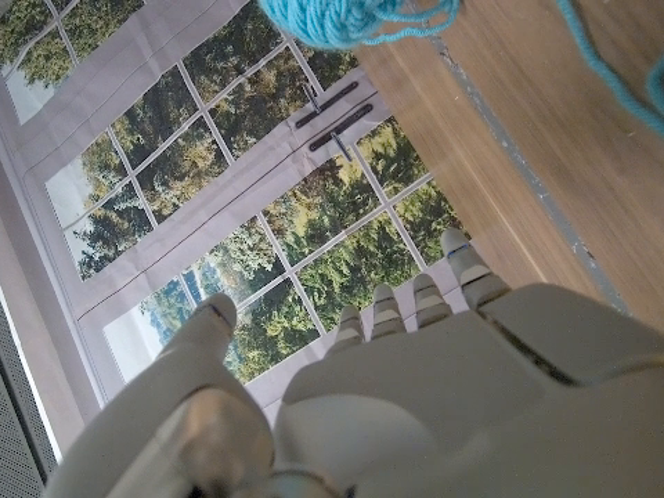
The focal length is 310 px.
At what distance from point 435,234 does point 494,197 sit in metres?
0.192

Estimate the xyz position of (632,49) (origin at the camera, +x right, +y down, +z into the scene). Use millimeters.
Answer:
(114, -70, 120)

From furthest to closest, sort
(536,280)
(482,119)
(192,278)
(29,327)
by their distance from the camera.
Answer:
(29,327) → (192,278) → (536,280) → (482,119)

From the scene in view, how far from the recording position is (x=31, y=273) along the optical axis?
66.9 cm

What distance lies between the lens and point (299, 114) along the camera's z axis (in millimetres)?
550

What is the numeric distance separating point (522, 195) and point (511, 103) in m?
0.083

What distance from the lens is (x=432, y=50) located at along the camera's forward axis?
269 millimetres

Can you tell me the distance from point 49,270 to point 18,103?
0.373 metres

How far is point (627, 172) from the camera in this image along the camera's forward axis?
6.00 inches

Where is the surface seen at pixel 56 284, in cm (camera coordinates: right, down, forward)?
(-59.2, 7.0, 65.1)

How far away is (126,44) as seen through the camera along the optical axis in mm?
644

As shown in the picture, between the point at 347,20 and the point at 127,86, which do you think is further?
the point at 127,86

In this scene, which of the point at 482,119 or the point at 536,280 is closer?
the point at 482,119

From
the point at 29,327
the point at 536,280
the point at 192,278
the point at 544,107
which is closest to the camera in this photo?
the point at 544,107

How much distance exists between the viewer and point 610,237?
189 mm

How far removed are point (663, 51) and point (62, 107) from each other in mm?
933

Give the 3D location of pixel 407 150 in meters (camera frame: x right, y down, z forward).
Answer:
(0.125, -0.151, 0.516)

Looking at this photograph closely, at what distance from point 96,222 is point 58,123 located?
0.762 ft

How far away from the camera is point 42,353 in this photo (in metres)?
0.643

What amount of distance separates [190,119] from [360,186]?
1.171 feet

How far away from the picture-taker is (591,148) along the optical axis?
165mm

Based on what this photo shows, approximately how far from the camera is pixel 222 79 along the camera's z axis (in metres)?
0.589

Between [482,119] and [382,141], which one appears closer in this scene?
[482,119]
